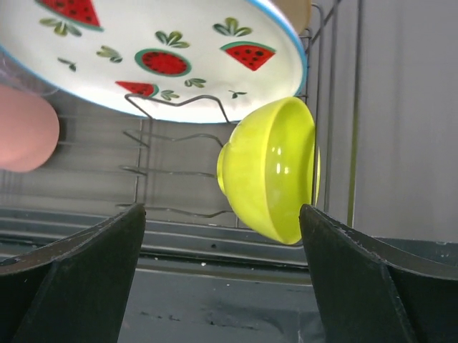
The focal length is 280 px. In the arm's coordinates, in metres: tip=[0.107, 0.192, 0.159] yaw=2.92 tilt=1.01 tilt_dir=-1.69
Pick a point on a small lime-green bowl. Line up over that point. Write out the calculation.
Small lime-green bowl: at (265, 168)
Going straight down, the gripper lands at: (235, 211)
Offset right in the image ≈ 0.022 m
Offset up in the image ≈ 0.027 m
Image right, in the arm's axes = (cos(yaw), sin(yaw)) = (cos(2.92), sin(2.92)) = (-0.976, 0.220)
Image up, in the arm's axes = (-sin(yaw), cos(yaw)) = (-0.220, -0.976)
Move = offset right * image right + offset up * image up = 0.022 * (-0.976, 0.220) + 0.027 * (-0.220, -0.976) = (-0.027, -0.022) m
Goal = tip + move = (0.107, 0.192) + (-0.027, -0.022) = (0.080, 0.170) m
Distance to move = sqrt((-0.027)^2 + (-0.022)^2) = 0.035 m
Lined up before the move (within 0.02 m)? 0.035 >= 0.02, so no
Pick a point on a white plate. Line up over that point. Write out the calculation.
White plate: at (88, 46)
Going straight down, the gripper lands at: (235, 211)
Offset right in the image ≈ -0.097 m
Offset up in the image ≈ 0.110 m
Image right, in the arm's axes = (cos(yaw), sin(yaw)) = (cos(2.92), sin(2.92)) = (-0.976, 0.220)
Image up, in the arm's axes = (-sin(yaw), cos(yaw)) = (-0.220, -0.976)
Move = offset right * image right + offset up * image up = -0.097 * (-0.976, 0.220) + 0.110 * (-0.220, -0.976) = (0.070, -0.129) m
Goal = tip + move = (0.107, 0.192) + (0.070, -0.129) = (0.177, 0.063) m
Distance to move = sqrt(0.070^2 + (-0.129)^2) = 0.147 m
Lined up before the move (within 0.02 m)? 0.147 >= 0.02, so no
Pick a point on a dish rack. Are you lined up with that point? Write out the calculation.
Dish rack: at (39, 216)
Going straight down, the gripper lands at: (235, 211)
Offset right in the image ≈ -0.248 m
Offset up in the image ≈ -0.009 m
Image right, in the arm's axes = (cos(yaw), sin(yaw)) = (cos(2.92), sin(2.92)) = (-0.976, 0.220)
Image up, in the arm's axes = (-sin(yaw), cos(yaw)) = (-0.220, -0.976)
Move = offset right * image right + offset up * image up = -0.248 * (-0.976, 0.220) + (-0.009) * (-0.220, -0.976) = (0.244, -0.046) m
Goal = tip + move = (0.107, 0.192) + (0.244, -0.046) = (0.351, 0.146) m
Distance to move = sqrt(0.244^2 + (-0.046)^2) = 0.248 m
Lined up (within 0.02 m)? 0.248 >= 0.02, so no
